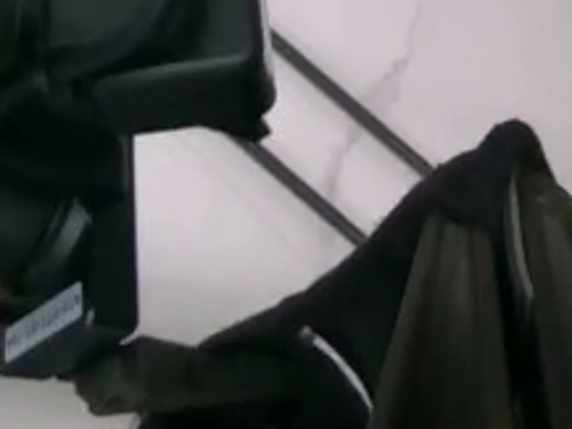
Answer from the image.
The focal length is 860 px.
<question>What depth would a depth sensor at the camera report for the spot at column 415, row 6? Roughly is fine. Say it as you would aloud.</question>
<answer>one hundred twenty-five centimetres</answer>
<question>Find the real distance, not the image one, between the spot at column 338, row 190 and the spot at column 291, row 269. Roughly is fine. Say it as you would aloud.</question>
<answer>thirteen centimetres</answer>
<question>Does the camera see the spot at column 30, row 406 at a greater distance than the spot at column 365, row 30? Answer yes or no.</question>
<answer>no</answer>
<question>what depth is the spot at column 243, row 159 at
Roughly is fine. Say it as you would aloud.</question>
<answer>one hundred ten centimetres</answer>
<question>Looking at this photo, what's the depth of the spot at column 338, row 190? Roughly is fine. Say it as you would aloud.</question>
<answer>one hundred eleven centimetres</answer>
